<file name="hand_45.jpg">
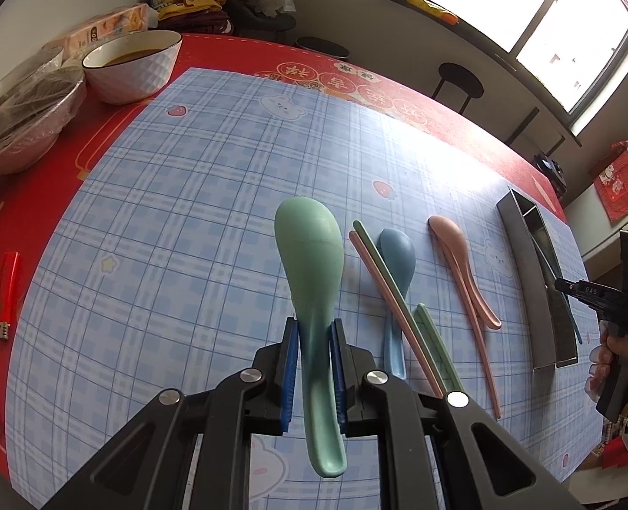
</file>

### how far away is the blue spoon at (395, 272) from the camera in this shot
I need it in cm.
22.0 centimetres or so.

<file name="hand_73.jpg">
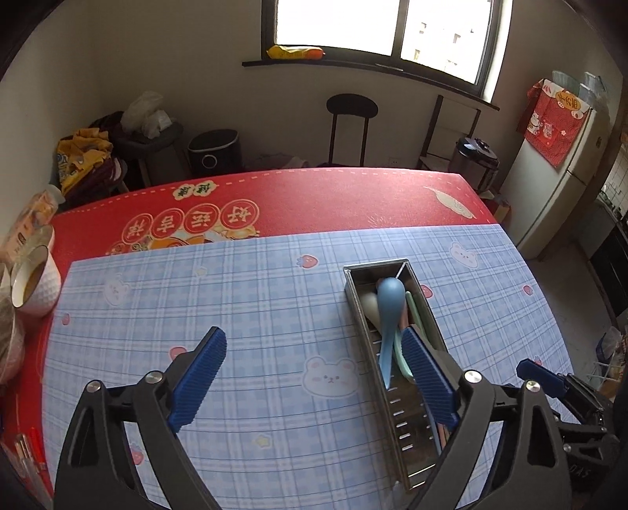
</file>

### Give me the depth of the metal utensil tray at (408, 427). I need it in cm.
Around 21.5 centimetres.

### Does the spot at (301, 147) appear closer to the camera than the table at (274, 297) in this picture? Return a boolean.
false

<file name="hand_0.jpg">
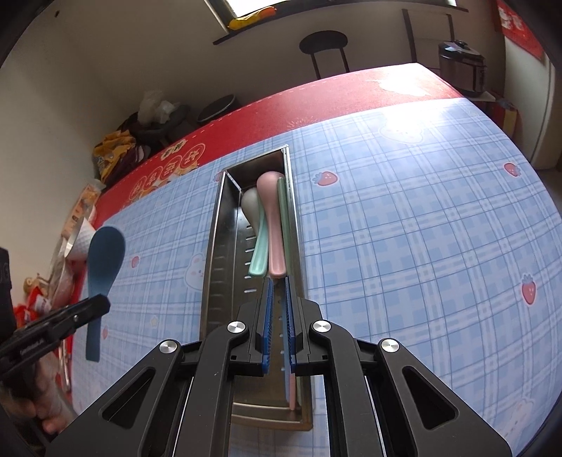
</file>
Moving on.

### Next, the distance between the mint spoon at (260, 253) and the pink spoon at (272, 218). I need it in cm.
I'd say 4.1 centimetres.

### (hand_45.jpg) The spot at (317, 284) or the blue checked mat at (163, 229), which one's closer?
Looks like the spot at (317, 284).

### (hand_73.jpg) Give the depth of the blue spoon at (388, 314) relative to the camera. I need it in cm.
Maybe 27.8 centimetres.

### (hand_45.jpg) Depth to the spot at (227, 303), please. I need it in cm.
Roughly 18.2 centimetres.

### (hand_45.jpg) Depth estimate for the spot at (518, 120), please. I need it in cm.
Around 105.1 centimetres.

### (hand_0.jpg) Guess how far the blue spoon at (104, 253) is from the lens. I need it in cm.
That's 14.1 centimetres.

